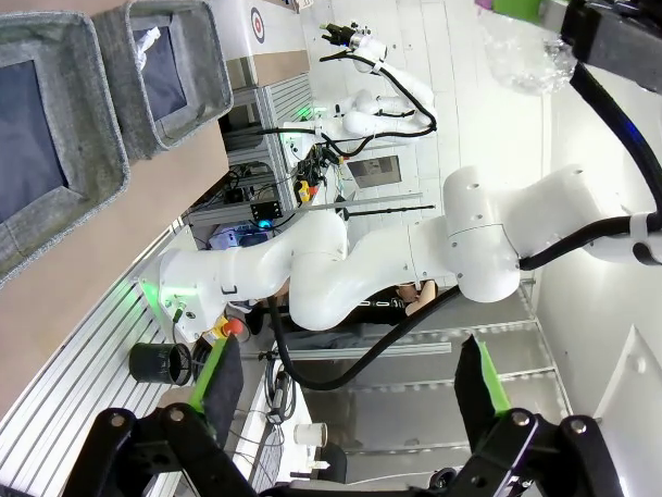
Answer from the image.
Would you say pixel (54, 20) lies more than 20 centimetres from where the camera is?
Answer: yep
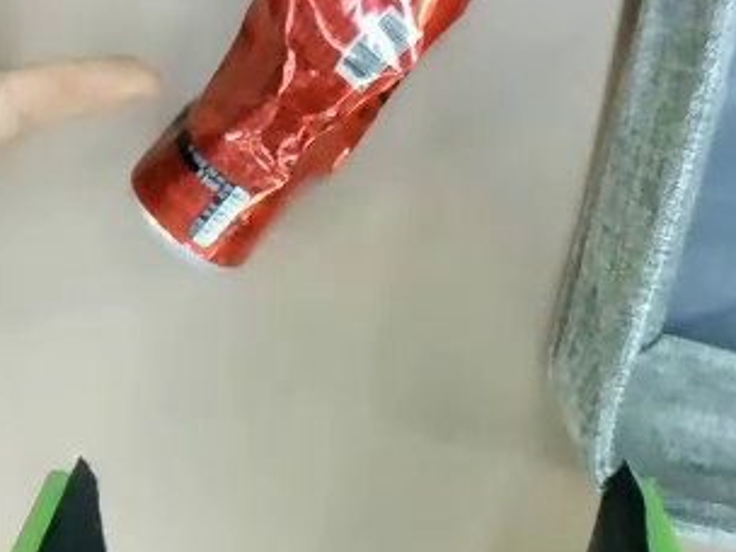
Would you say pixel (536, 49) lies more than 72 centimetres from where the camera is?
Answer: nope
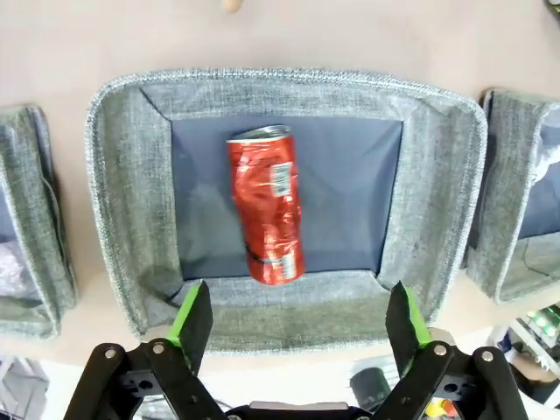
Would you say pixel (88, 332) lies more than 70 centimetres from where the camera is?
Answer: nope
